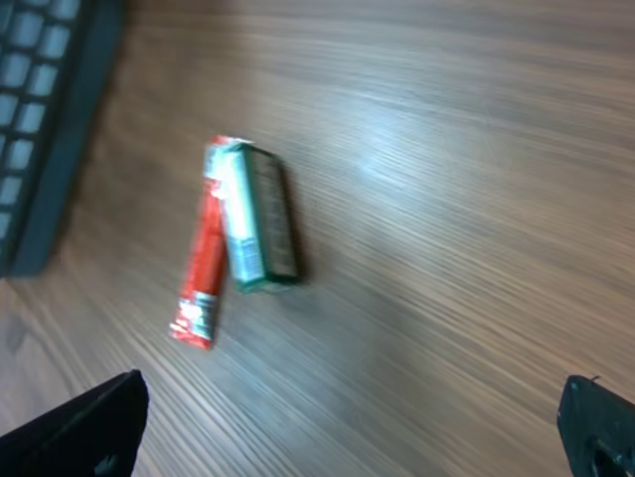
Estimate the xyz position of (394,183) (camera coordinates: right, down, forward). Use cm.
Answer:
(4.5, -3.2, 24.6)

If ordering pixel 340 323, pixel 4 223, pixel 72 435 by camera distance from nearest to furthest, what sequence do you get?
pixel 72 435 < pixel 340 323 < pixel 4 223

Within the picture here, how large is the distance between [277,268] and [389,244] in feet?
0.227

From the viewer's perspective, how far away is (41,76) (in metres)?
0.404

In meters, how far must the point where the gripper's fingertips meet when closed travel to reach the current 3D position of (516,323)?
0.138

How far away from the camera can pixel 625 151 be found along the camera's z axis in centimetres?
18.0

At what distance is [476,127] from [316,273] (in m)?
0.128

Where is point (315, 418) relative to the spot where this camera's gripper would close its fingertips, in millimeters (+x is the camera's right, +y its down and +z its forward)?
(-9, 75, 168)

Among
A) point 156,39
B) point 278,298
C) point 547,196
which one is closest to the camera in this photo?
point 547,196

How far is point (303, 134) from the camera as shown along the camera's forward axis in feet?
0.951

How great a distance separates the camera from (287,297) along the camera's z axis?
0.284 meters

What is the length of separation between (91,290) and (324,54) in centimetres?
30.9

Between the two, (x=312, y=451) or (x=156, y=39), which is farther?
(x=156, y=39)

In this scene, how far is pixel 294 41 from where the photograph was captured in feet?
0.995

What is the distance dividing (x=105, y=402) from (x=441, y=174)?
19.4cm

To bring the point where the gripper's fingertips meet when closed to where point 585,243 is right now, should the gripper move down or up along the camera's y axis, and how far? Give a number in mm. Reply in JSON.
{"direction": "up", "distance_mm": 32}

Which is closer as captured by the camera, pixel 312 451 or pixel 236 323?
pixel 312 451

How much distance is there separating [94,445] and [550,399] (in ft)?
0.611

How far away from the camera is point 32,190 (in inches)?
17.29

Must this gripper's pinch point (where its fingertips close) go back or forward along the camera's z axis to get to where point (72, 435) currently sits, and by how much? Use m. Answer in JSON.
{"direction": "back", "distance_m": 0.021}

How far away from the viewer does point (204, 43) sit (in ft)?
1.187

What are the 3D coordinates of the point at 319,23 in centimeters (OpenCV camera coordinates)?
(0.2, -14.7, 29.2)

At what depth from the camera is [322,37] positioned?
28.9 centimetres

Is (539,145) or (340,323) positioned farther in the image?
(340,323)

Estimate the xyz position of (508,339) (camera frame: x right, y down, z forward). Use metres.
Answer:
(0.093, 0.049, 0.201)

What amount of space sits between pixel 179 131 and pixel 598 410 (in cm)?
35.8

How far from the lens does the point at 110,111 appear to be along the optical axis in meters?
0.436
